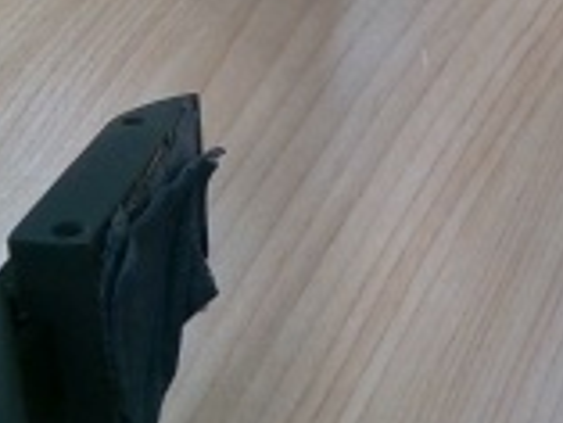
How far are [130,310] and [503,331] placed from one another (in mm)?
112

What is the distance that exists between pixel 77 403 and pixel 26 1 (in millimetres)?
132

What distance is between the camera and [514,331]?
0.171 metres

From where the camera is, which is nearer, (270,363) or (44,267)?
(44,267)

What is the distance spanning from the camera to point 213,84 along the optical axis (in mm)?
184

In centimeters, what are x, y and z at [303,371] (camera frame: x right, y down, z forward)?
(0.5, 3.2, 16.1)

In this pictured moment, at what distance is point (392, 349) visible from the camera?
16.5 cm

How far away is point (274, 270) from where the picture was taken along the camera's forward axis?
16.8 cm

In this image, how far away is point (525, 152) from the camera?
188mm

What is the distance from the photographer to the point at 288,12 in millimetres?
194

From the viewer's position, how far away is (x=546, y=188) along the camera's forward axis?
185 mm

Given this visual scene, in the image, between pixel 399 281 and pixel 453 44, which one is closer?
pixel 399 281

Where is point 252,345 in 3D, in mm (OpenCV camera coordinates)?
(-5, 27, 162)

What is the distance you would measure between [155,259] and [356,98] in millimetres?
111

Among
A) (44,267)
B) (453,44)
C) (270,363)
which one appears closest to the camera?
(44,267)

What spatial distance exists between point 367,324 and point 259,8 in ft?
0.272

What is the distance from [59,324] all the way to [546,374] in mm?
124

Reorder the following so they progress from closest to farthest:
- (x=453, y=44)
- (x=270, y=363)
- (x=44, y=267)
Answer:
(x=44, y=267)
(x=270, y=363)
(x=453, y=44)

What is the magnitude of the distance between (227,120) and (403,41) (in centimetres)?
5.2

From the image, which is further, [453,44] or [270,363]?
[453,44]

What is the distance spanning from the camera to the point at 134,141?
91 millimetres

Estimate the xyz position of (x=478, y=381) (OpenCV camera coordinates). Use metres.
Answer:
(0.042, 0.036, 0.165)

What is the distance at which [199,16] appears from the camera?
190 mm
